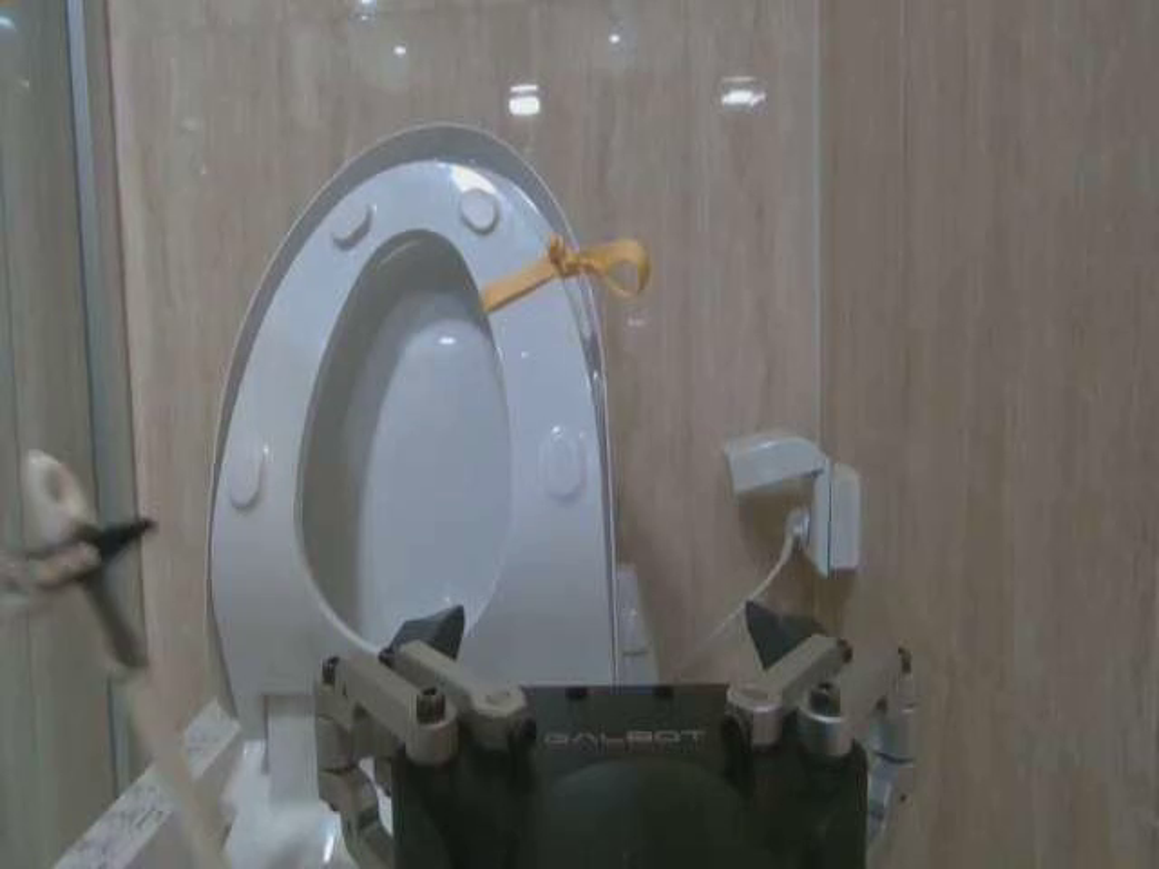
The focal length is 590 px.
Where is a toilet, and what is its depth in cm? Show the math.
Pixel: (411, 466)
Edges: (212, 508), (609, 474)
Span in the image = sqrt((609 - 212)^2 + (508 - 474)^2) = 398 px
Actual span ≈ 37.0 cm
Distance = focal length * actual span / span in the image = 590 * 37.0 / 398 = 54.8 cm
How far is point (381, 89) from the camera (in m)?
0.858
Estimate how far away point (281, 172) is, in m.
0.866
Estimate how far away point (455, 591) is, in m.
0.591
